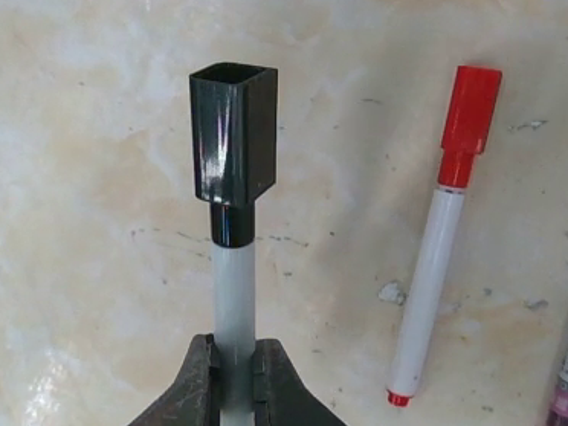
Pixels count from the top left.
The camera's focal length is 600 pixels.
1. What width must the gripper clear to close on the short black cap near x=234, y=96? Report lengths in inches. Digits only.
0.6
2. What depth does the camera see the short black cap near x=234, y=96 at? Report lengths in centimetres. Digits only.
10.0
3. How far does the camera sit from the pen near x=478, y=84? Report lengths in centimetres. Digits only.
16.2
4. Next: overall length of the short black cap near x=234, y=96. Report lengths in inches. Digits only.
1.0
